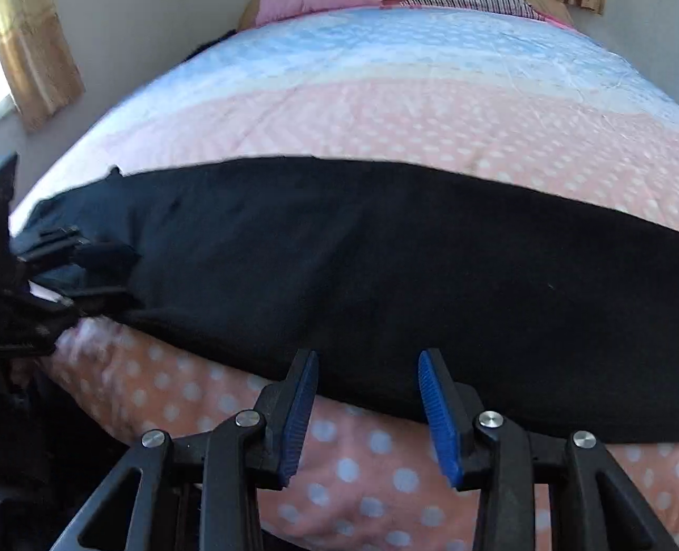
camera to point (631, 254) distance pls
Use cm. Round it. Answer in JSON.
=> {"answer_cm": 11}
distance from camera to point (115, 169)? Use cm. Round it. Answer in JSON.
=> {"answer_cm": 33}
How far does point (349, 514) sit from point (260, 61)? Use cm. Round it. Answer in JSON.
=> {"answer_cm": 72}
